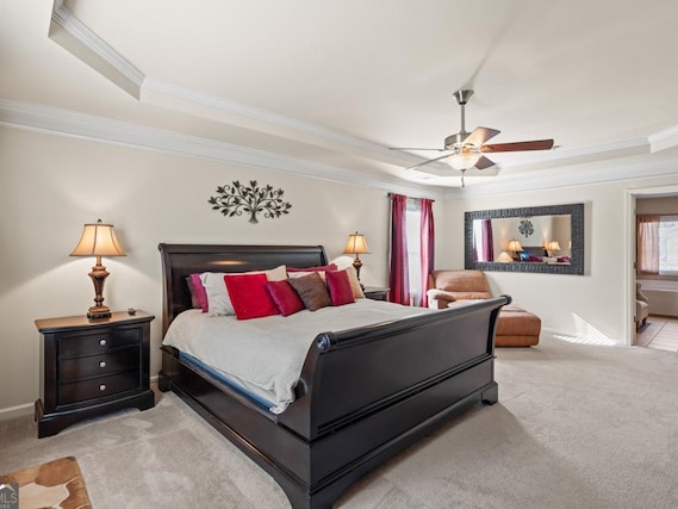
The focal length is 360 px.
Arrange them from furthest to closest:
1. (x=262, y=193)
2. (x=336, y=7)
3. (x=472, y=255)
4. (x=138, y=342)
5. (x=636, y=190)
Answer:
(x=472, y=255) → (x=636, y=190) → (x=262, y=193) → (x=138, y=342) → (x=336, y=7)

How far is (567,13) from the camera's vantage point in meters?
2.11

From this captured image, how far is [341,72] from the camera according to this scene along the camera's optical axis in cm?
275

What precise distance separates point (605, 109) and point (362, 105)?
7.39 feet

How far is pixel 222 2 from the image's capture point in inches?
77.9

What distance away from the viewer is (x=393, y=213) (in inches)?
233

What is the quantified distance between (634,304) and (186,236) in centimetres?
587

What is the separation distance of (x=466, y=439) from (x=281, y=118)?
3.19 metres

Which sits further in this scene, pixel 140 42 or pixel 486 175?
pixel 486 175

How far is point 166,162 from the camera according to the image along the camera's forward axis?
11.7 ft

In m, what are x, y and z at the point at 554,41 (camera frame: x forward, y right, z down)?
(2.38, 1.37, -1.36)

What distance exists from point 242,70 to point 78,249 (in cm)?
190

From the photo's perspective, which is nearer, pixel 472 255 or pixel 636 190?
pixel 636 190

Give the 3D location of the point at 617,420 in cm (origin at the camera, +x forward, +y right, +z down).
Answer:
(292, 216, 129)

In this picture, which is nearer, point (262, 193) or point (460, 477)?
point (460, 477)

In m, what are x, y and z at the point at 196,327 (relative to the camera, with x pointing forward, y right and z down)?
(2.92, -1.17, 0.59)

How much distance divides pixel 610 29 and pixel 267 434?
125 inches

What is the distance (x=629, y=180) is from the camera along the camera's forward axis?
16.9 feet

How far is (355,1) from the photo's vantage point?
1986mm

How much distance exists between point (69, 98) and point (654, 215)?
9.84 metres

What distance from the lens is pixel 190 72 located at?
2.69 m

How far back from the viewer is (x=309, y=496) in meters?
1.80

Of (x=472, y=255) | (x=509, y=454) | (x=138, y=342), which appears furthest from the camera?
(x=472, y=255)
